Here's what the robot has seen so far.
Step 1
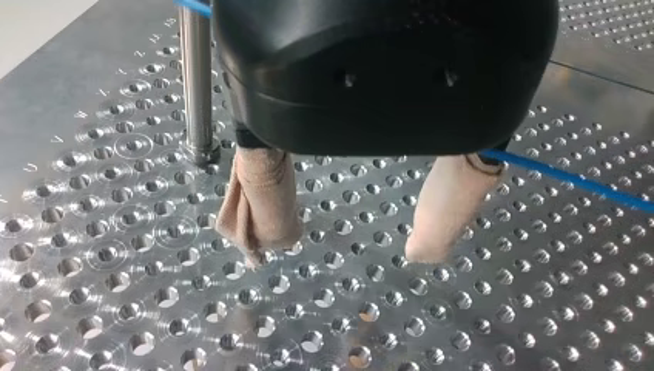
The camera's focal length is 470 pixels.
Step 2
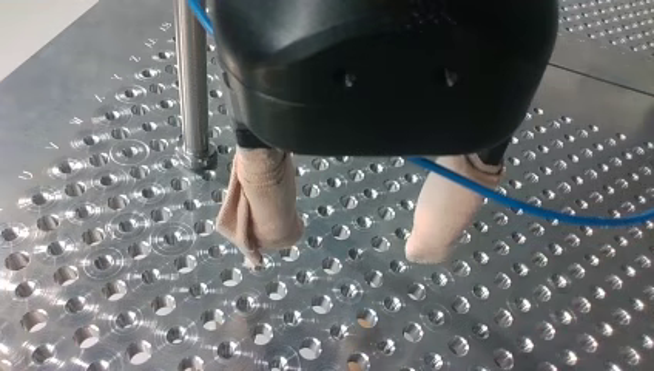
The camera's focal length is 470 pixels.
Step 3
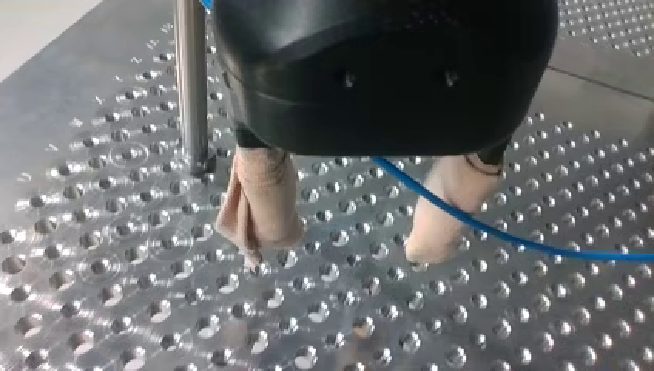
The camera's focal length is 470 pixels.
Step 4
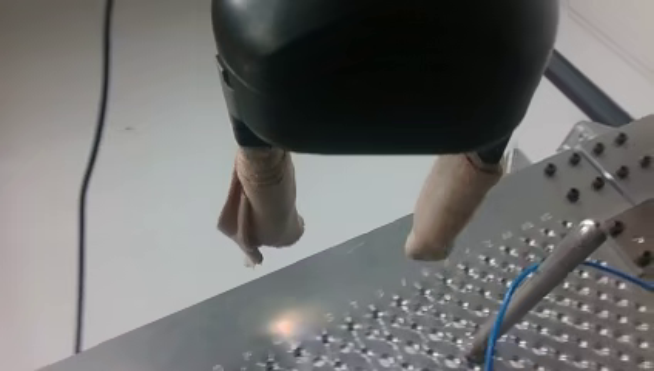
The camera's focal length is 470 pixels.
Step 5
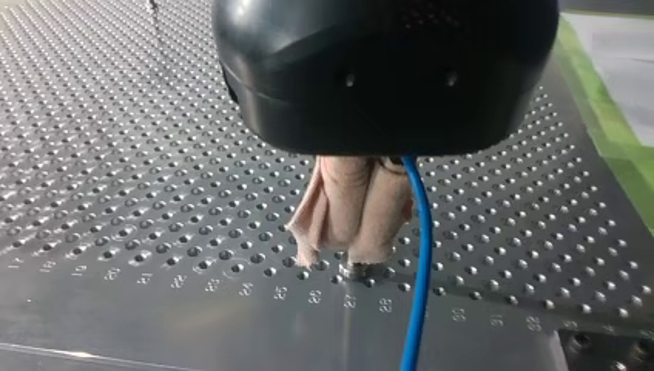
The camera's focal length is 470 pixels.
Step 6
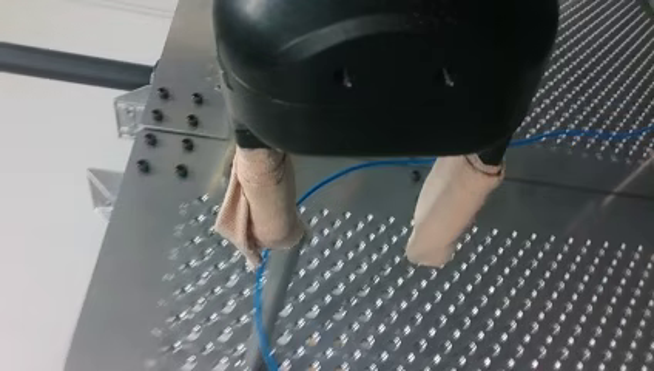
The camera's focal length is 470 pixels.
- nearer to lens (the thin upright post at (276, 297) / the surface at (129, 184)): thin upright post at (276, 297)
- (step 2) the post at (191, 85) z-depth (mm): 200
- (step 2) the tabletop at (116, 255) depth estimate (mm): 196
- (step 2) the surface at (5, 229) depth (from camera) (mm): 194
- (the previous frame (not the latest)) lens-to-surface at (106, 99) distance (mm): 450
